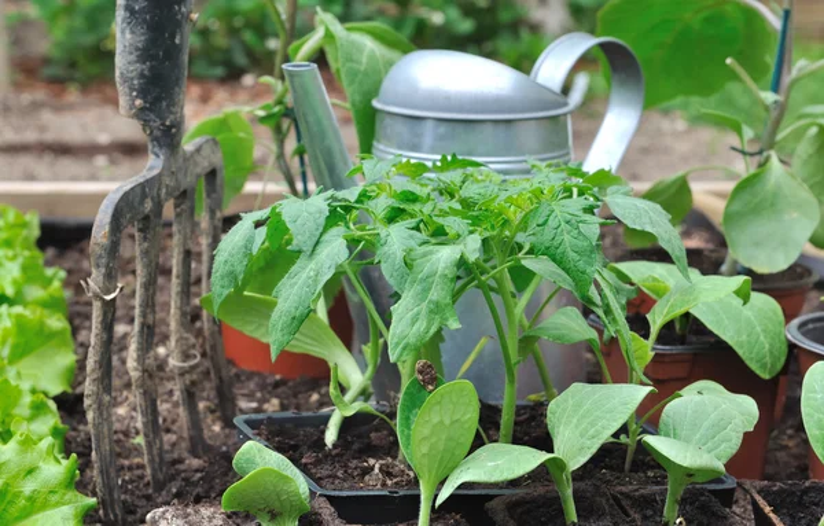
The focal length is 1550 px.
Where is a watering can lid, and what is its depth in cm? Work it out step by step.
Position in the image: (464, 89)
Endpoints: (383, 81), (567, 100)
Size in pixels = √((567 - 383)² + (100 - 81)²) = 185 px
Physical size ≈ 13.5 cm
Distance from the camera = focal length · physical size / size in pixels = 1550 · 13.5 / 185 = 113.1 cm
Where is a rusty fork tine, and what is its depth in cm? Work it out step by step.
Position in the image: (147, 345)
Endpoints: (147, 216), (153, 490)
Size in pixels = √((153 - 147)² + (490 - 216)²) = 274 px
Physical size ≈ 19.0 cm
Distance from the camera = focal length · physical size / size in pixels = 1550 · 19.0 / 274 = 107.5 cm
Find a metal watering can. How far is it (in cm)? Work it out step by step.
Position in the image: (482, 135)
Endpoints: (479, 393), (482, 58)
Size in pixels = √((482 - 479)² + (393 - 58)²) = 335 px
Physical size ≈ 24.6 cm
Distance from the camera = focal length · physical size / size in pixels = 1550 · 24.6 / 335 = 113.8 cm
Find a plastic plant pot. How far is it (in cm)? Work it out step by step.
Position in the image: (705, 368)
Endpoints: (589, 317), (771, 429)
Size in pixels = √((771 - 589)² + (429 - 317)²) = 214 px
Physical size ≈ 15.6 cm
Distance from the camera = focal length · physical size / size in pixels = 1550 · 15.6 / 214 = 113.0 cm
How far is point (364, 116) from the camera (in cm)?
122.3
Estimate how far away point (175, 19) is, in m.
1.049
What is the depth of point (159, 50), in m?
1.047
